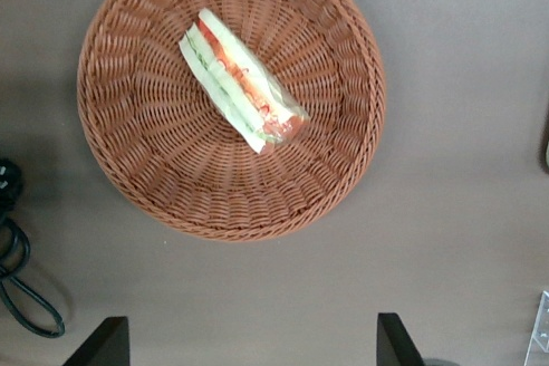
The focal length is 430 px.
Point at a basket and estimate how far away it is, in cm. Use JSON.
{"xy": [135, 155], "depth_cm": 44.9}
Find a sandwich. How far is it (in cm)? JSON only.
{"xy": [240, 80], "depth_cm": 37.1}
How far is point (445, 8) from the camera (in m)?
0.465
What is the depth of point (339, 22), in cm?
41.3
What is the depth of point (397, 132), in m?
0.500
